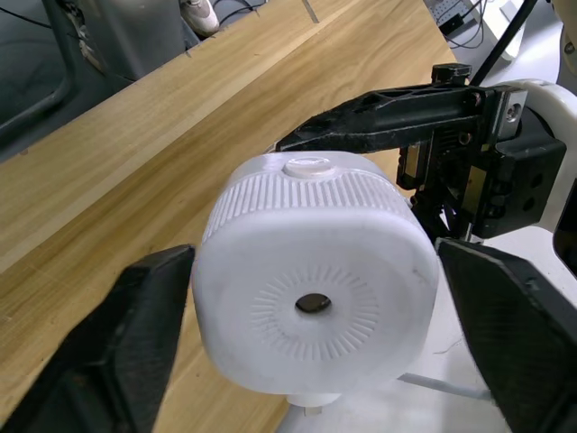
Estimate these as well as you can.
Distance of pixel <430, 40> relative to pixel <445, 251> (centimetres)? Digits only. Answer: 48.6
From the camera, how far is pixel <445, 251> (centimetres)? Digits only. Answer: 9.0
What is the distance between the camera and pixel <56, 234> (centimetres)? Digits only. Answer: 23.1
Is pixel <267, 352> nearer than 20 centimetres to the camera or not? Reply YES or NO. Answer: YES
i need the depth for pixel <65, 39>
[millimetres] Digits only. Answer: 719
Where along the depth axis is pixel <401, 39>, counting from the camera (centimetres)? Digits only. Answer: 44.4
